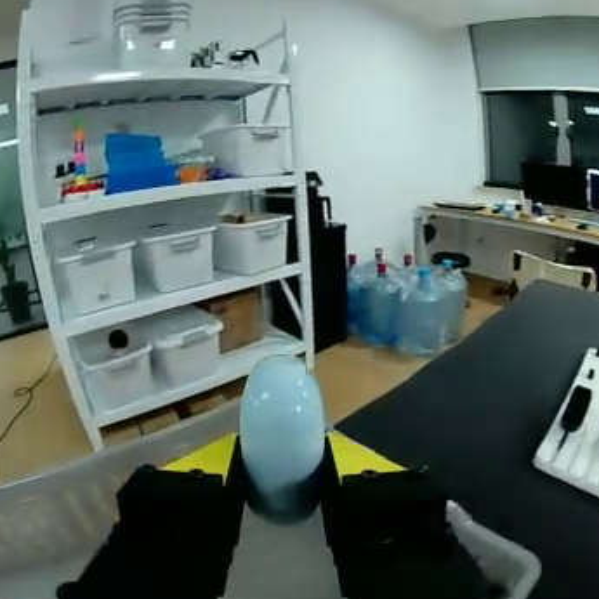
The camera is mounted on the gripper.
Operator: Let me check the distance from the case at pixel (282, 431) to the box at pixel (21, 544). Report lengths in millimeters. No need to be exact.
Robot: The 3D distance between the case at pixel (282, 431) and the box at pixel (21, 544) comes to 257mm.
